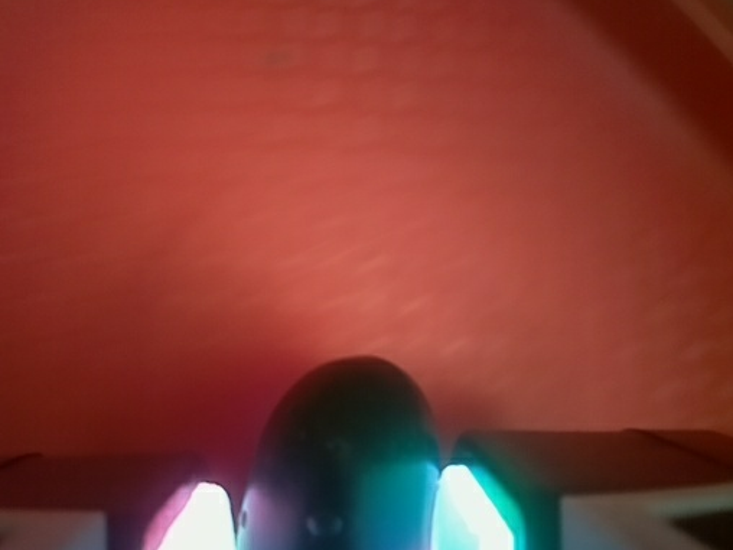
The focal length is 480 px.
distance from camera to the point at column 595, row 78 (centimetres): 10.1
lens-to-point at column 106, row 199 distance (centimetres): 8.5
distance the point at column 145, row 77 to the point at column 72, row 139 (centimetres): 1.8
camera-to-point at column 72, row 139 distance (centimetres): 8.6
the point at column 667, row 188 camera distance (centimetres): 10.1
